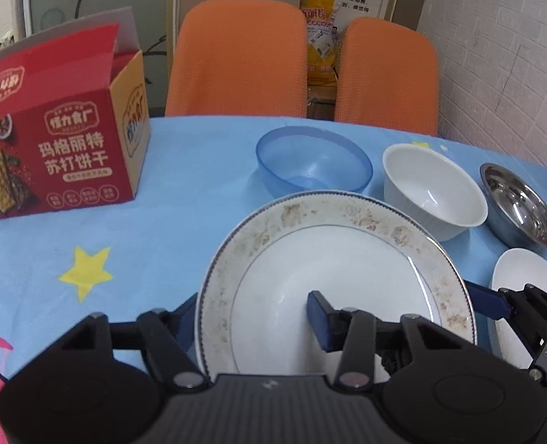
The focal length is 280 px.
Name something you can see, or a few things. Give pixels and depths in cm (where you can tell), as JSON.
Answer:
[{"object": "blue plastic bowl", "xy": [313, 162], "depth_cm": 27.6}, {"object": "steel bowl", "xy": [518, 204]}, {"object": "red cracker box", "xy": [47, 139], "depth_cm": 15.9}, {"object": "plain white plate", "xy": [521, 276]}, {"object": "white bowl", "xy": [434, 189], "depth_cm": 26.7}, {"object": "brick wall", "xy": [510, 52]}]

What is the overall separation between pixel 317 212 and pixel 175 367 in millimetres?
118

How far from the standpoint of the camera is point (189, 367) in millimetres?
65

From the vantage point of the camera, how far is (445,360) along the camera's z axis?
0.198ft

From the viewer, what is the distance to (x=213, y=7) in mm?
561

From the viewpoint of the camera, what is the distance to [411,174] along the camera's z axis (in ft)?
0.878

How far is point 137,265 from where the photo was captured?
186 mm

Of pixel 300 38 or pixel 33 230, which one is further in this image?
pixel 300 38

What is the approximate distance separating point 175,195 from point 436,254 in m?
0.211

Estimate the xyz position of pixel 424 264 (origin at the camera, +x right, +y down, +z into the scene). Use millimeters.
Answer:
(98, 27, 165)

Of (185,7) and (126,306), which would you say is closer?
(126,306)

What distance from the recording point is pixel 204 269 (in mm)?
192

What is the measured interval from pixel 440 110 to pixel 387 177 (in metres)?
0.975

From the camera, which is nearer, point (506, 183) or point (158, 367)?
point (158, 367)

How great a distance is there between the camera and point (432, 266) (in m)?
0.161

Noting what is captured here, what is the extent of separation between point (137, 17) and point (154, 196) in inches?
45.68

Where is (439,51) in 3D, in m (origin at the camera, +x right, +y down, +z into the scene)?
(0.665, -0.692, 0.842)

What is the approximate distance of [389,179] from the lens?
0.215 meters
